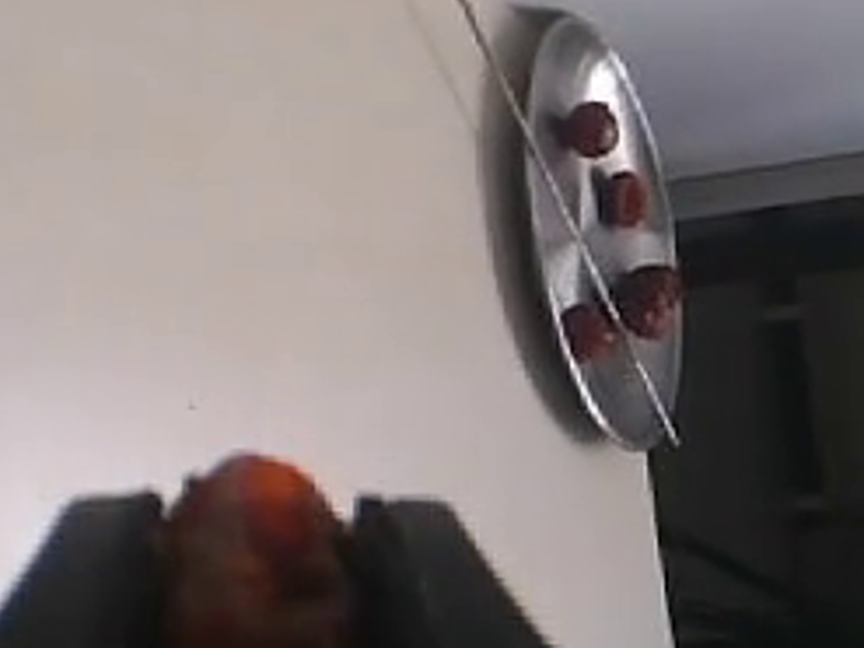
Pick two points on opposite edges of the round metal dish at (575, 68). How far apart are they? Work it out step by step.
Real span ≈ 20.0 cm
Edges: (575, 17), (629, 445)
Span in pixels = √((629 - 575)² + (445 - 17)²) = 431 px
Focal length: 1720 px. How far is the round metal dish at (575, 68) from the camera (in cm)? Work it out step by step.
Distance from the camera = focal length · real span / span in pixels = 1720 · 20.0 / 431 = 79.8 cm
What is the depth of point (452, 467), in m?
0.640
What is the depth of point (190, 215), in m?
0.505
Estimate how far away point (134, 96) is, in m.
0.490
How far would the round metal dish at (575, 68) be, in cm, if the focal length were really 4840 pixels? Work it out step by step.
Distance from the camera = focal length · real span / span in pixels = 4840 · 20.0 / 431 = 224.6 cm
